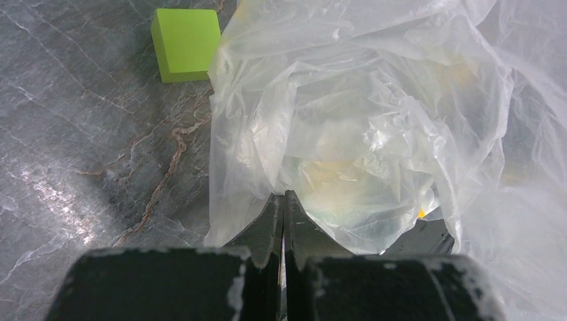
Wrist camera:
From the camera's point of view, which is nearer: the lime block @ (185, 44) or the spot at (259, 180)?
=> the lime block @ (185, 44)
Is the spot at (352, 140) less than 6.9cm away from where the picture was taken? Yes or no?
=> no
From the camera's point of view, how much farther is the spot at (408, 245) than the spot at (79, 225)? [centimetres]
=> 10.9cm
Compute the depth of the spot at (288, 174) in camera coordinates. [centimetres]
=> 15.8cm
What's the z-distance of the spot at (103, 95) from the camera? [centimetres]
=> 12.4cm
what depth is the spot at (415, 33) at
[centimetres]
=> 18.2cm
